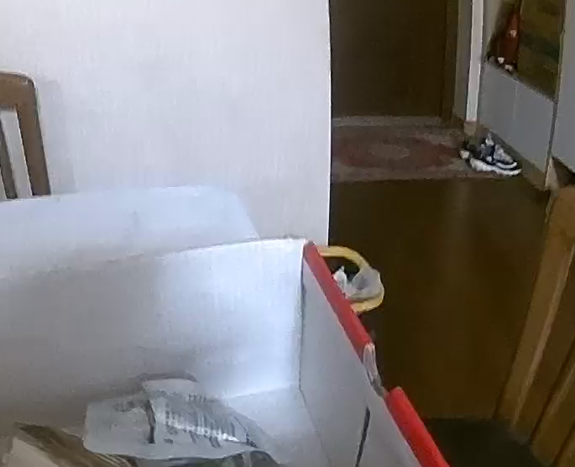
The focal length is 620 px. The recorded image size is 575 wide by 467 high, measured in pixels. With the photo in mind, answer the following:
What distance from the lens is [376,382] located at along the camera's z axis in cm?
26.5

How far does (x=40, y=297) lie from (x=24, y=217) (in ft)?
1.059

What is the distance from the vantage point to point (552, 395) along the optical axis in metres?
0.740

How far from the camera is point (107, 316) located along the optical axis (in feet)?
1.082

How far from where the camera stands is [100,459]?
267 millimetres

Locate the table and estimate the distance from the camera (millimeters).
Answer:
(86, 227), 583 millimeters

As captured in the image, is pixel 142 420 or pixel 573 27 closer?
pixel 142 420

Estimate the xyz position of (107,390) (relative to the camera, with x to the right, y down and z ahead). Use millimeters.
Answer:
(-106, 92, 349)

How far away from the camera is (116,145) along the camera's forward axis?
129.1cm

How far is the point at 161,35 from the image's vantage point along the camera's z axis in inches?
47.57

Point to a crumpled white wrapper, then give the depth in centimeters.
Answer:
(175, 420), 30.4 centimeters

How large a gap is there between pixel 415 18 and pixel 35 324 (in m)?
2.891

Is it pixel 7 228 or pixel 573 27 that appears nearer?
pixel 7 228

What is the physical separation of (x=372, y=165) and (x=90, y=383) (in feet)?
7.730

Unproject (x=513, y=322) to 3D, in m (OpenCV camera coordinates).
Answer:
(0.681, 0.228, 1.777)

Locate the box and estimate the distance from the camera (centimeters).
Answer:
(401, 453), 23.8 centimeters

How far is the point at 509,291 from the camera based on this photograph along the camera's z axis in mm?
1909

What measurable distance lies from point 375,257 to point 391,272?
0.308 ft

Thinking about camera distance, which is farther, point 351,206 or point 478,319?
point 351,206

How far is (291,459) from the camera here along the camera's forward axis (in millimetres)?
342
